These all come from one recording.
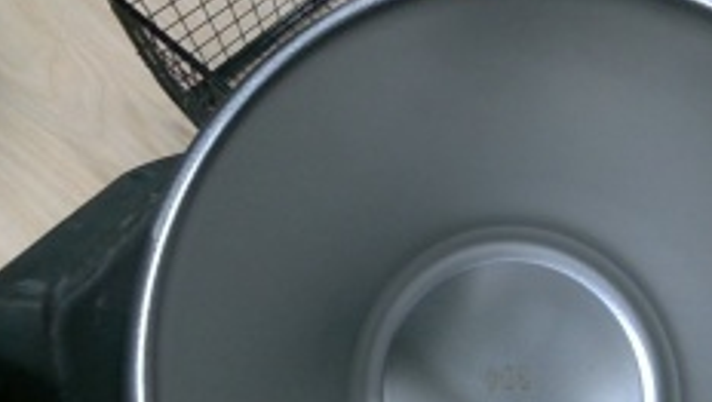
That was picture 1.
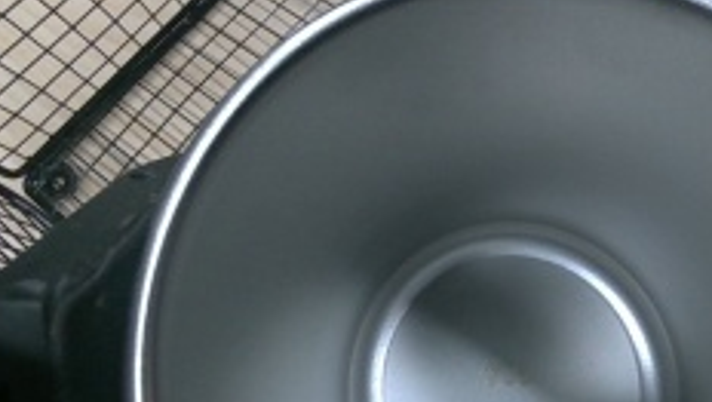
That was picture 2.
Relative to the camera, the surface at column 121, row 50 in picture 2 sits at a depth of 0.308 m.
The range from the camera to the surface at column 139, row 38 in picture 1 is 0.305 m.
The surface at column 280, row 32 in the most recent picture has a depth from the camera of 0.298 m.
